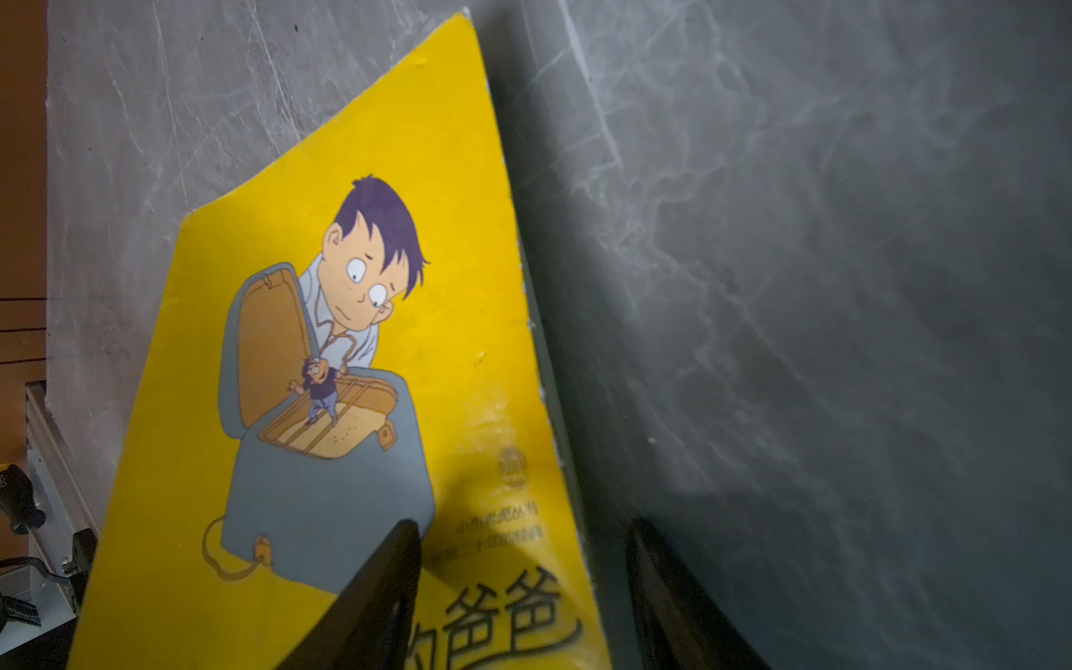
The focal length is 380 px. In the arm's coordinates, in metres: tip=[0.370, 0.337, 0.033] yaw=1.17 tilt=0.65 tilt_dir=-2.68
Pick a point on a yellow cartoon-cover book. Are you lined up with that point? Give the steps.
Yellow cartoon-cover book: at (340, 408)
Going straight down, the gripper lands at: (518, 539)
Offset right in the picture ≈ -0.058 m
Offset up in the picture ≈ 0.025 m
Picture right, in the arm's axes = (cos(yaw), sin(yaw)) = (cos(1.17), sin(1.17)) = (0.390, 0.921)
Picture up, in the arm's axes = (-sin(yaw), cos(yaw)) = (-0.921, 0.390)
Move = offset right * picture right + offset up * picture up = -0.058 * (0.390, 0.921) + 0.025 * (-0.921, 0.390) = (-0.046, -0.044) m
New position = tip + move = (0.370, 0.337) + (-0.046, -0.044) = (0.324, 0.293) m
Length of the move = sqrt((-0.046)^2 + (-0.044)^2) = 0.064 m
Lined up (within 0.02 m)? 0.064 >= 0.02, so no
